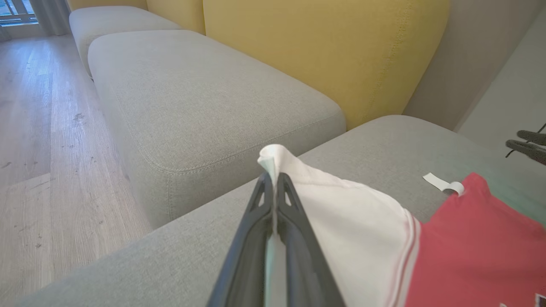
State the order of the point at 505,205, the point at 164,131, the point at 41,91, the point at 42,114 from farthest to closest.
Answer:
the point at 41,91, the point at 42,114, the point at 164,131, the point at 505,205

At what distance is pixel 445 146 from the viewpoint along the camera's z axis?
0.428 m

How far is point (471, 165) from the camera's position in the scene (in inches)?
14.84

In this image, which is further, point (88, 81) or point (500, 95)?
point (88, 81)

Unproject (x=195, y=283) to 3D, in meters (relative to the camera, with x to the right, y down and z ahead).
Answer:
(-0.073, 0.113, 0.192)

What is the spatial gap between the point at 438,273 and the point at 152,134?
48.5 cm

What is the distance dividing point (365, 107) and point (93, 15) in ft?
5.674

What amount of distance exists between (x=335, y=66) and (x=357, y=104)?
0.136m

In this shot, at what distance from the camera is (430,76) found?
706 mm

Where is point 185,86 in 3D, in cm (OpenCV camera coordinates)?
(-22.7, -19.8, 53.4)

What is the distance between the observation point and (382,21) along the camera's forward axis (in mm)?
508

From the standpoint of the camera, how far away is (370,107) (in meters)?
0.628

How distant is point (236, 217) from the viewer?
0.260 m

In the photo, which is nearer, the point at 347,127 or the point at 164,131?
the point at 164,131

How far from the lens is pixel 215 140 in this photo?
406mm

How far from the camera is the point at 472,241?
9.26 inches

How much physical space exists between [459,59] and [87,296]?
3.269 feet

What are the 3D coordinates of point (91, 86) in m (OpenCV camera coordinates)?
(-1.155, -0.484, 1.277)

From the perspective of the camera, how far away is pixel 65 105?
1086 mm

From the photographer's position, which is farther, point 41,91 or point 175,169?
point 41,91

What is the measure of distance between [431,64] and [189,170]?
2.744 ft

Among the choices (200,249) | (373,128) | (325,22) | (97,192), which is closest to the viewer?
(200,249)

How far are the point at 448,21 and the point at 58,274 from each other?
132.3 cm
